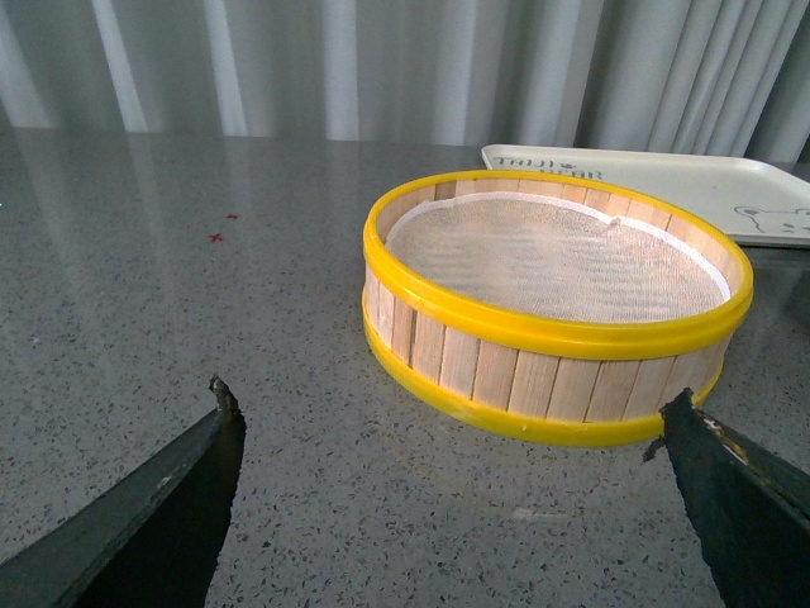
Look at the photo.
Relative to the hand, does the round wooden steamer basket seen at (515, 374) fall on the left or right?

Right.

fingertips to the round wooden steamer basket seen at (515, 374), forward component along the approach axis only? [metres] A rough figure will do.

0.10 metres.

